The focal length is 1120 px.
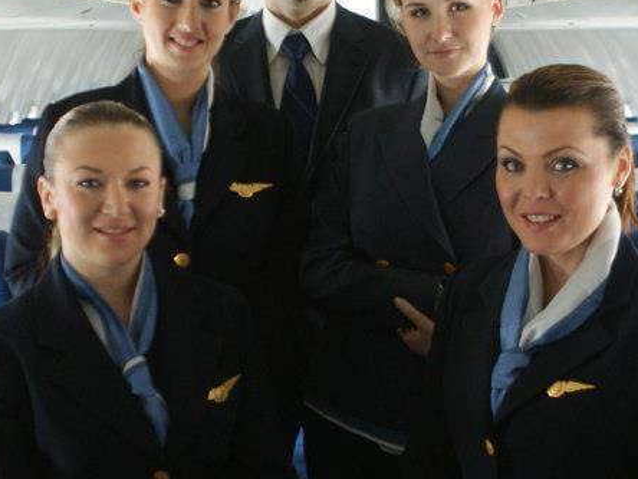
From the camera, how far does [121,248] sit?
2091mm

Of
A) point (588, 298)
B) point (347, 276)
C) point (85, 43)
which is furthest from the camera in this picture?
point (85, 43)

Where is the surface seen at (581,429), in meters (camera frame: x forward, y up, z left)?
(1.85, -0.31, -0.43)

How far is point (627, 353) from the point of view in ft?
6.03

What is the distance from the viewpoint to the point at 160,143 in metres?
2.45

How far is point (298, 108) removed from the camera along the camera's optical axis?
2.77 meters

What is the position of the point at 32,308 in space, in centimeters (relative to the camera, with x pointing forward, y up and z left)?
(205, -13, 52)

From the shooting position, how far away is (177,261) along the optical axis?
2.41m

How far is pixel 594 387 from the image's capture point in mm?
1844

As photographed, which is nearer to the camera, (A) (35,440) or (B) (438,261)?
(A) (35,440)

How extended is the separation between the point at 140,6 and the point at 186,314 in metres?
0.74

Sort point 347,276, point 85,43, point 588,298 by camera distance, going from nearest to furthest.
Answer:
point 588,298, point 347,276, point 85,43

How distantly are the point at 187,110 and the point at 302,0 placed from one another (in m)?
0.39

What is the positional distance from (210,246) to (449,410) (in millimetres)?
698

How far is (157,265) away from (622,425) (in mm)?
925

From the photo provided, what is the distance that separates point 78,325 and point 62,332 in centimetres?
3

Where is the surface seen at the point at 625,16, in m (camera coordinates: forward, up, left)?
(9.37, 1.85, -2.55)

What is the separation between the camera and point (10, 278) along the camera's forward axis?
8.18ft

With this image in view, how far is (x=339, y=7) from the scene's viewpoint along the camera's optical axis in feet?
9.14

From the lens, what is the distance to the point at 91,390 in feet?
6.57

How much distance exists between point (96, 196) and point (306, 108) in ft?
2.64

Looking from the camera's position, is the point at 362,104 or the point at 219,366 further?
the point at 362,104

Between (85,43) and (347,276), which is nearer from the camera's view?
(347,276)
